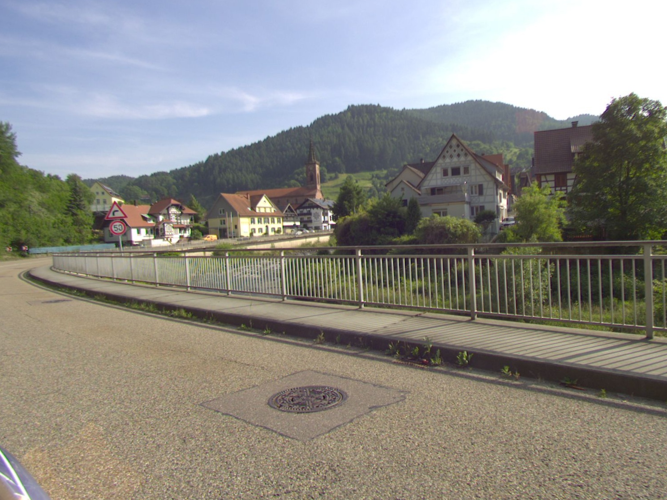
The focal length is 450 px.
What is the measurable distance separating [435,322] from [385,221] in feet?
90.8

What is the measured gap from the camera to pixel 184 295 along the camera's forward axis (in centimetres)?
1184

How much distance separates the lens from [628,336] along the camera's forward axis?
71.6 ft

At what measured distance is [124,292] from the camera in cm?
1351

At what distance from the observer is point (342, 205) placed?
69468 millimetres

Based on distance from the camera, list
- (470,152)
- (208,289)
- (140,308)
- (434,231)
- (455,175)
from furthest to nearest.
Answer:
(470,152)
(455,175)
(434,231)
(208,289)
(140,308)

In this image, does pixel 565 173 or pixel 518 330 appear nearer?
pixel 518 330

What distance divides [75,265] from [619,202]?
37.6 meters

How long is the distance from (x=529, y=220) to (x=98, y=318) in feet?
116

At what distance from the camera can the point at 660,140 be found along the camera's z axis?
32388mm

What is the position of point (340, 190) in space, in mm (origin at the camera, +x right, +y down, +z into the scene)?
(1151, -9438, 72453)

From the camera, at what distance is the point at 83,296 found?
1498 cm

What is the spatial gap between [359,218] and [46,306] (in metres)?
46.3

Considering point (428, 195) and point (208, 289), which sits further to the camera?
point (428, 195)

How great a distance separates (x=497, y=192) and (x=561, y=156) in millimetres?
8825

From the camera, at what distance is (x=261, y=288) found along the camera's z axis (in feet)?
35.6

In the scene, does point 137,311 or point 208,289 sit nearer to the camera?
point 137,311

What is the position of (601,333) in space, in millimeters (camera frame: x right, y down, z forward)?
(13612, 4127, 21867)

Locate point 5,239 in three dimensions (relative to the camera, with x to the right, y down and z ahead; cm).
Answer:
(-4476, -146, 6438)

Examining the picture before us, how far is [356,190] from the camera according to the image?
7119cm

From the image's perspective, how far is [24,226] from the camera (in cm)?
7091

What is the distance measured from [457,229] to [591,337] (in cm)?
2055

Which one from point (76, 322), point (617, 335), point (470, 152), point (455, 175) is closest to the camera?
point (76, 322)
